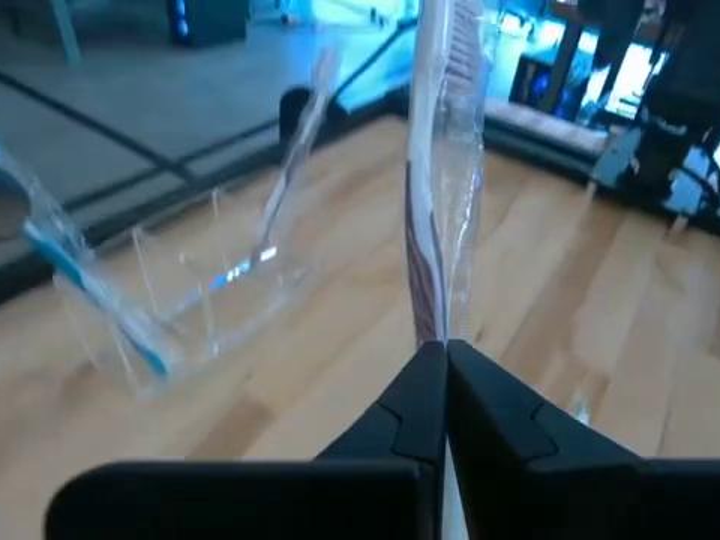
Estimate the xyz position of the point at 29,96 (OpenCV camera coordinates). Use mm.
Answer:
(-1664, -876, 2601)

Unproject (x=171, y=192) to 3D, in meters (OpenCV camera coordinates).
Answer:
(-0.179, -0.074, 0.482)

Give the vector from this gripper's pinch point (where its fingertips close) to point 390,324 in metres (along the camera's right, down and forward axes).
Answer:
(0.005, 0.023, 0.276)

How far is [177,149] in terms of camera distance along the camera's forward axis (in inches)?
90.21

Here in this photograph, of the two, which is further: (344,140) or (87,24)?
(87,24)

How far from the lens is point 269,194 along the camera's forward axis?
0.517 m

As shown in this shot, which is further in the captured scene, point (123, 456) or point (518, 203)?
point (518, 203)

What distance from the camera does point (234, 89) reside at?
2.856m

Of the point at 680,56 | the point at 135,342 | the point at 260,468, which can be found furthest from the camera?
the point at 680,56

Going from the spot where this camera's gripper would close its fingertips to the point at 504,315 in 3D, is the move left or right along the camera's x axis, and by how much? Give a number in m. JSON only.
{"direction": "right", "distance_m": 0.102}

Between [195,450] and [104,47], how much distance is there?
359.2cm

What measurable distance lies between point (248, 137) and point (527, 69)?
1.354m

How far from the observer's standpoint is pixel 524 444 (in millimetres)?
60

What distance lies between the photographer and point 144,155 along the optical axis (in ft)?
7.299

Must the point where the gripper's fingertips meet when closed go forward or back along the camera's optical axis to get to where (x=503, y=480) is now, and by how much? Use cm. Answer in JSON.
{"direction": "back", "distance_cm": 4.5}

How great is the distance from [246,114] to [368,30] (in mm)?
1718

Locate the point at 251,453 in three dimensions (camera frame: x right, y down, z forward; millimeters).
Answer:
(-64, 110, 296)

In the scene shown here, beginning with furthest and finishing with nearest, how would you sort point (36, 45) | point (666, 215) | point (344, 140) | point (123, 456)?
point (36, 45)
point (344, 140)
point (666, 215)
point (123, 456)

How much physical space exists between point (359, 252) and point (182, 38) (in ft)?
11.160

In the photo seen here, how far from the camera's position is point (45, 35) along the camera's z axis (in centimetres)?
326.8

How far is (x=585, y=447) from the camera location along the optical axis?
0.191 ft

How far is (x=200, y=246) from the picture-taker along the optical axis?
445 mm

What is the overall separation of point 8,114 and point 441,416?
9.783ft

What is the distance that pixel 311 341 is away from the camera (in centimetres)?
36.6

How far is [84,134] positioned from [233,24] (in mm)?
1537

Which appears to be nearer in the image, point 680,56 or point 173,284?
point 173,284

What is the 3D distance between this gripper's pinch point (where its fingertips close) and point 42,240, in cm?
26.1
